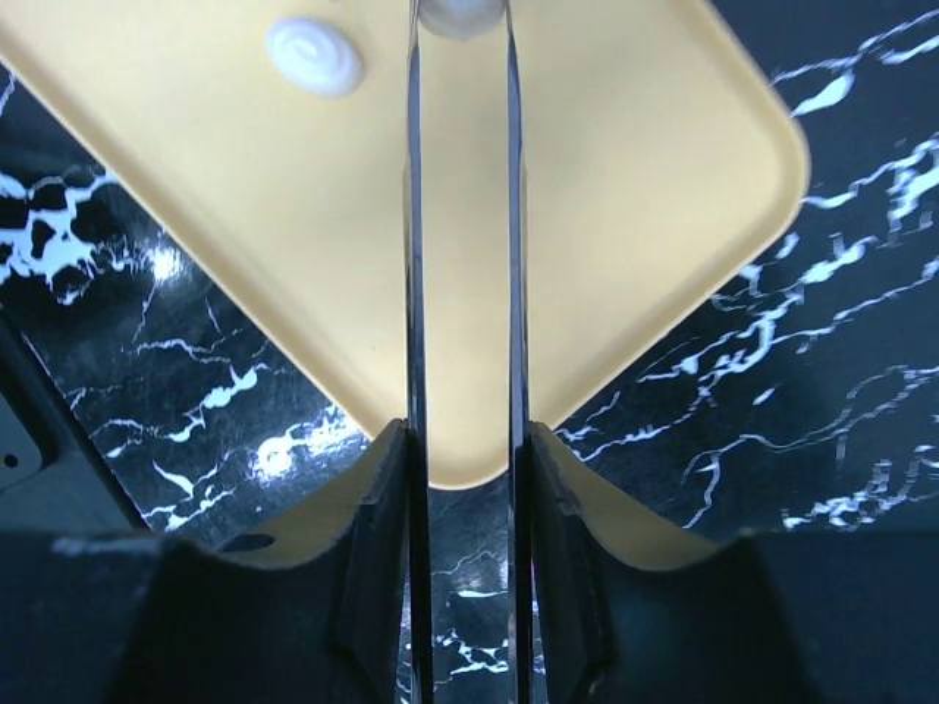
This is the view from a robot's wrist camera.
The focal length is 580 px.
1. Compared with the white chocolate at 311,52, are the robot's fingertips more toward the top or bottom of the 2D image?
Bottom.
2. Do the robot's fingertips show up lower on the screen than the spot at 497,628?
Nope.
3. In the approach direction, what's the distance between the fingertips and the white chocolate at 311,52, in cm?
15.6cm.
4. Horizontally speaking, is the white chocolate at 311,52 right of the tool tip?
Nope.
